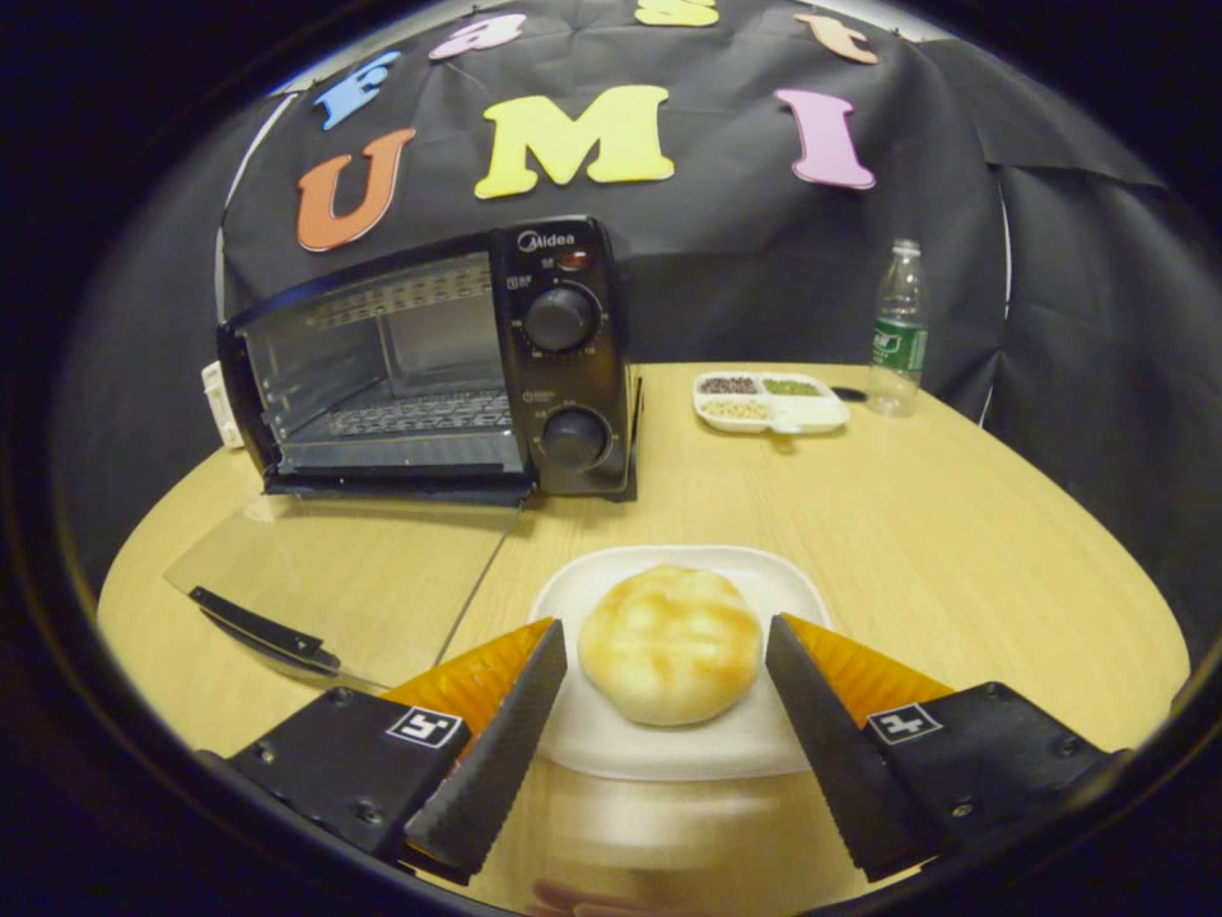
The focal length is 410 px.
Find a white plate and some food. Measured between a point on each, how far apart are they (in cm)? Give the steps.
White plate: at (796, 412), depth ≈ 38.1 cm
Food: at (728, 409), depth ≈ 39.5 cm
Gap across the image ≈ 6.6 cm
Depth gap = 39.5 − 38.1 = 1.4 cm
Straight-line distance = √(gap across the image² + depth gap²) = √(6.6² + 1.4²) = 6.7 cm
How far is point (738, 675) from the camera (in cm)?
12.4
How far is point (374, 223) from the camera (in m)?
0.490
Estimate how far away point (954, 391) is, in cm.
72.0
